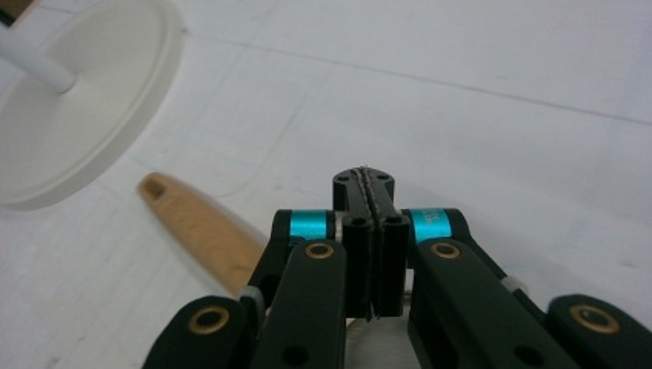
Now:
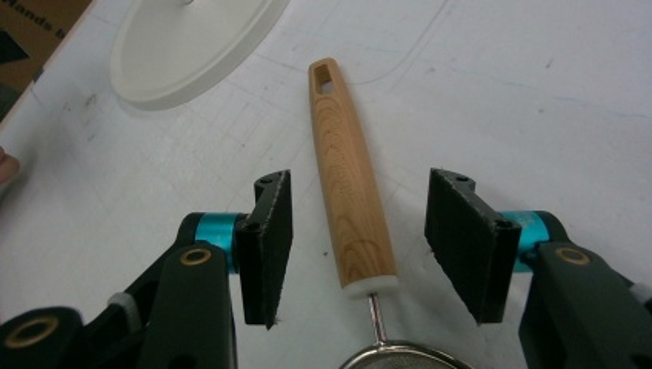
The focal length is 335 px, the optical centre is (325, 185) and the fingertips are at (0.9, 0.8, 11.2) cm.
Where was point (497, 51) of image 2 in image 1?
[332, 172]
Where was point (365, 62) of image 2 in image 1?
[223, 173]
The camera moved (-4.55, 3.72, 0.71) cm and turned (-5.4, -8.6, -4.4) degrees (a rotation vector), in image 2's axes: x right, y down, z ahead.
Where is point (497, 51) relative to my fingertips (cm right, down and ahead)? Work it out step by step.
In image 1: (332, 172)
Lens distortion: small
Without the rotation = (332, 172) rotated by (5.4, 8.6, 4.4) degrees = (385, 142)
Parallax in x = 385 - 497 = -112 px
Pixels from centre = 385 - 325 = 60 px
Depth = (focal length * move right - pixels from centre * move ahead) / parallax = (335 * (-4.55) - 60 * 0.71) / (-112) = (-1524.25 - 42.6) / (-112) = -1566.85 / (-112) = 14.0 cm
Right of the camera = (x - centre x) * depth / focal length = (497 - 325) * 14.0 / 335 = 7.2 cm
Down from the camera = (y - centre y) * depth / focal length = (51 - 185) * 14.0 / 335 = -5.6 cm
Offset = (right, down, depth) - fingertips = (7.2, -5.6, 14.0) - (0.9, 0.8, 11.2) = (6.3, -6.4, 2.8) cm
Between the fingers? no
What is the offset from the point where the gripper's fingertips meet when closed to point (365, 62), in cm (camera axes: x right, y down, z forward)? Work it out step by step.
In image 1: (223, 173)
Lens distortion: small
Without the rotation = (223, 173) rotated by (5.4, 8.6, 4.4) degrees = (278, 136)
Parallax in x = 278 - 365 = -87 px
Pixels from centre = 278 - 325 = -47 px
Depth = (focal length * move right - pixels from centre * move ahead) / parallax = (335 * (-4.55) - (-47) * 0.71) / (-87) = (-1524.25 - (-33.37)) / (-87) = -1490.88 / (-87) = 17.1 cm
Right of the camera = (x - centre x) * depth / focal length = (365 - 325) * 17.1 / 335 = 2.0 cm
Down from the camera = (y - centre y) * depth / focal length = (62 - 185) * 17.1 / 335 = -6.3 cm
Offset = (right, down, depth) - fingertips = (2.0, -6.3, 17.1) - (0.9, 0.8, 11.2) = (1.1, -7.1, 5.9) cm
Between the fingers? no
